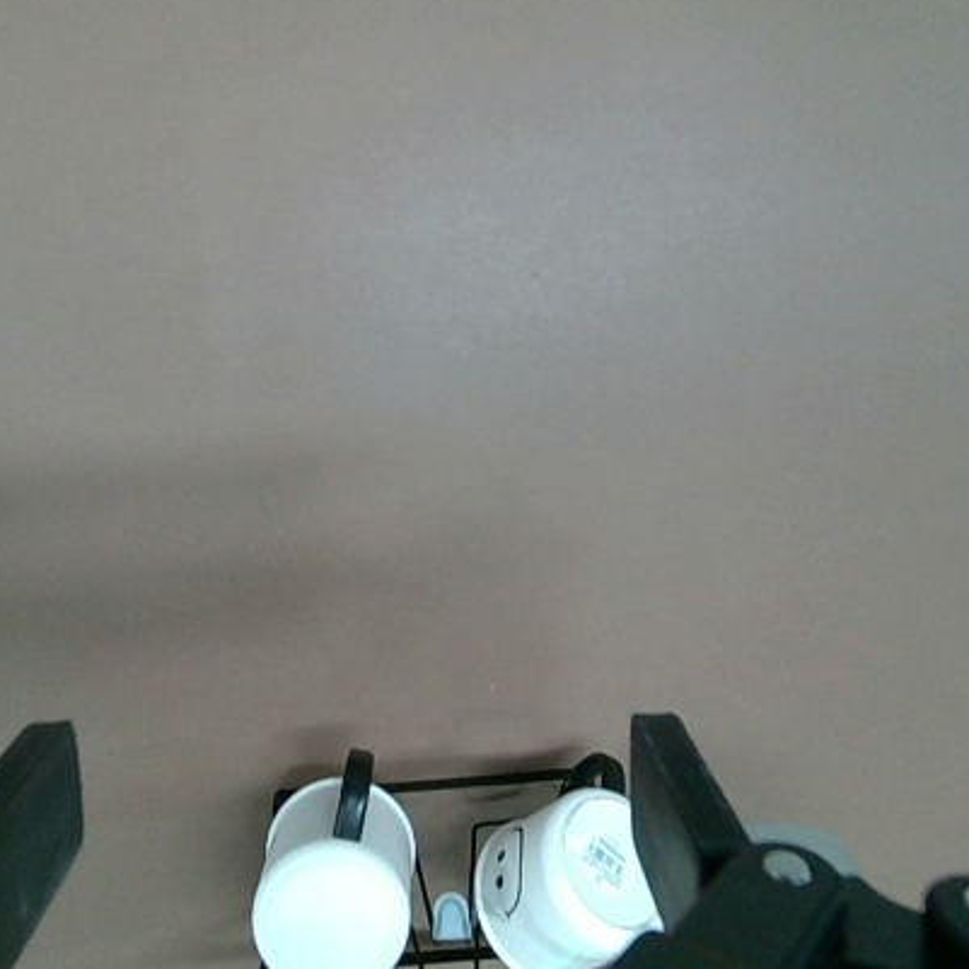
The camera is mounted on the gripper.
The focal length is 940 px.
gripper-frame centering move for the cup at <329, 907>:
3 centimeters left, 26 centimeters down
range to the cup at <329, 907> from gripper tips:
41 centimeters
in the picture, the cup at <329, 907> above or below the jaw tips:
below
